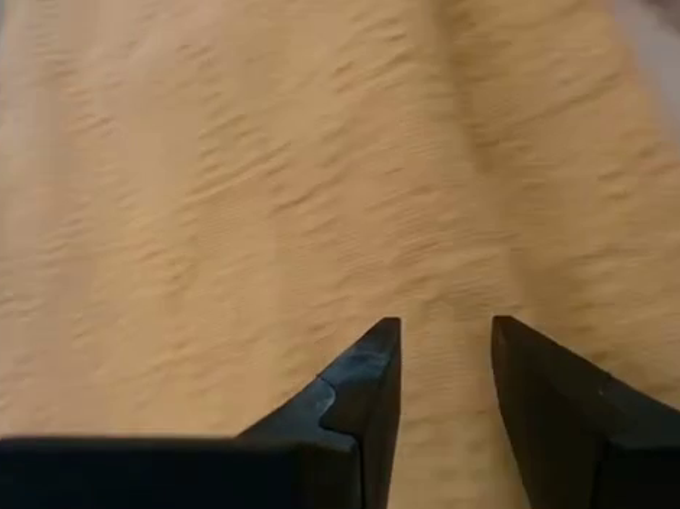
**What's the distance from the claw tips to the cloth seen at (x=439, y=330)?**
17 mm

